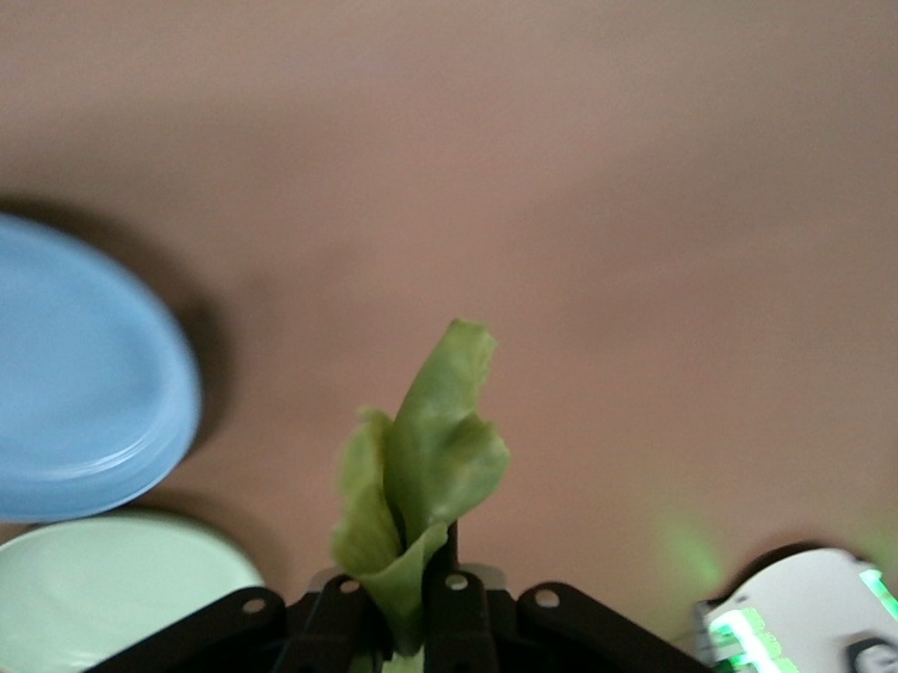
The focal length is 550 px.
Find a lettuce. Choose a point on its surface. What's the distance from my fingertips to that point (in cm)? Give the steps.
Where the fingertips would meet: at (416, 536), depth ~ 16.4 cm
Lettuce: at (418, 468), depth ~ 13.4 cm
Ahead = object depth - fingertip depth = 13.4 - 16.4 = -3.0 cm
Right of the fingertips ~ 0.3 cm
Down from the fingertips ~ -2.7 cm
Straight-line distance = sqrt(ahead**2 + right**2 + down**2) = sqrt((-3.0)**2 + 0.3**2 + (-2.7)**2) = 4.0 cm
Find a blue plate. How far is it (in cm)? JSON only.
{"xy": [98, 368], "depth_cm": 31.5}
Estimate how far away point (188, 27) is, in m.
0.248
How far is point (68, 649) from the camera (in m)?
0.418
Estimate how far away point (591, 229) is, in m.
0.332
